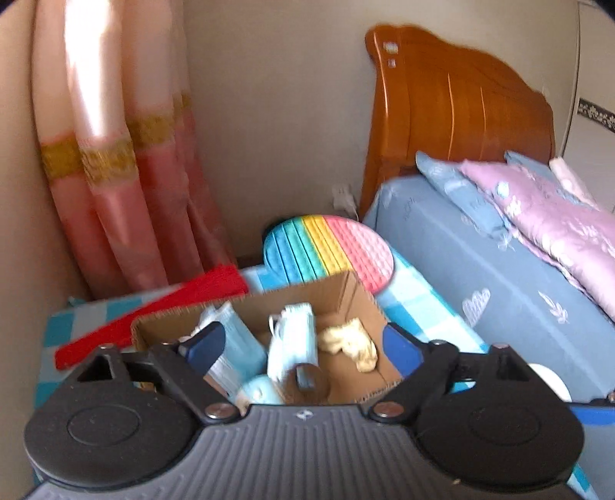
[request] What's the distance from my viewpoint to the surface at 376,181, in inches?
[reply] Looks like 40.7in.
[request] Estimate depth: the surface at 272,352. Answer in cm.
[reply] 26.6cm from the camera.
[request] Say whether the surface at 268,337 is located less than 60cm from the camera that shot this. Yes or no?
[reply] Yes
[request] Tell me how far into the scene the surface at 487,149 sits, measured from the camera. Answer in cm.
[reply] Close to 113.3cm.
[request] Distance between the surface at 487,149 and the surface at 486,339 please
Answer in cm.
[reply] Straight line: 99.2cm.
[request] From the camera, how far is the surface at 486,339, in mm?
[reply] It's roughly 647mm from the lens.
